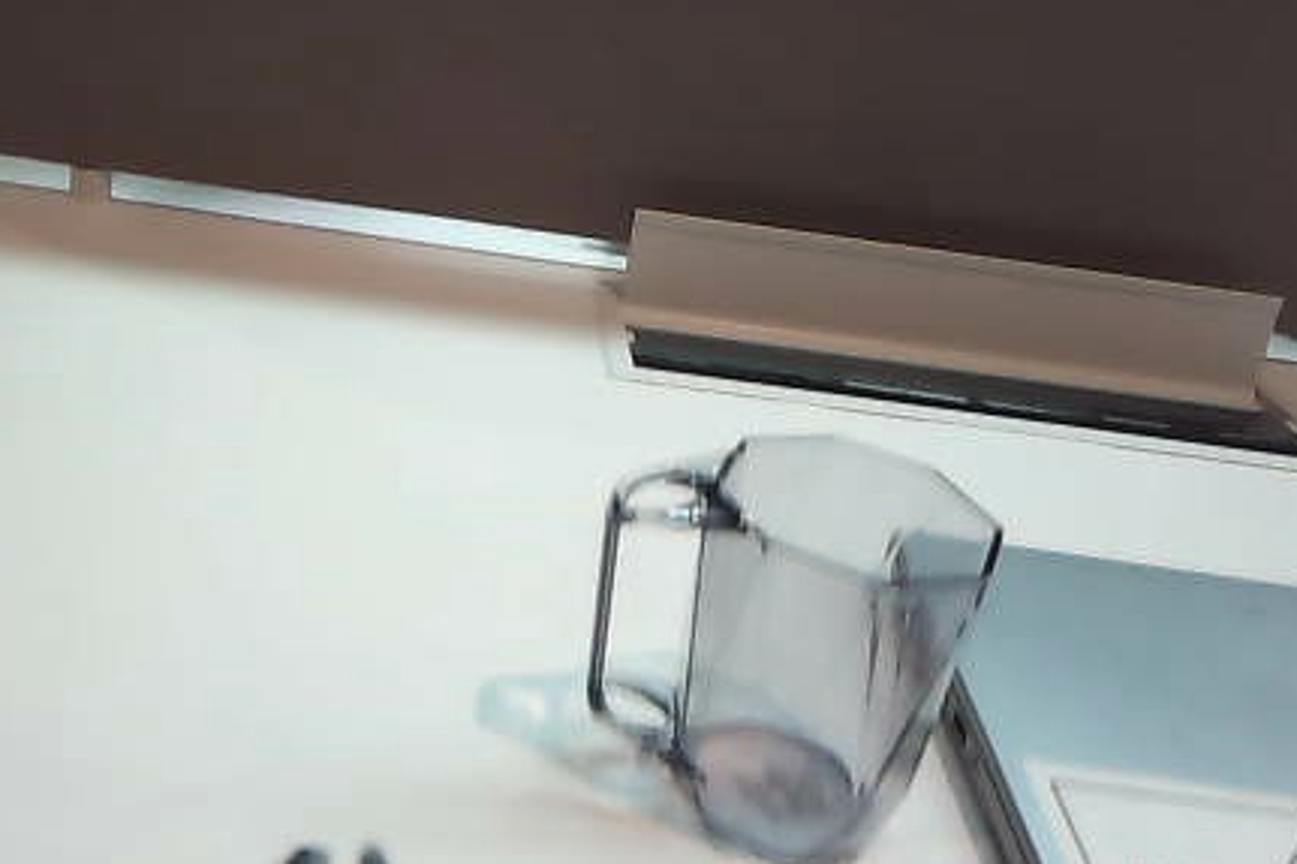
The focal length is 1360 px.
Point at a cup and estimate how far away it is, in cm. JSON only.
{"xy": [817, 648], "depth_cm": 36.3}
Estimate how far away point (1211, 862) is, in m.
0.391
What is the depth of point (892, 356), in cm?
76.2
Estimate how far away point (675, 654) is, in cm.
48.1
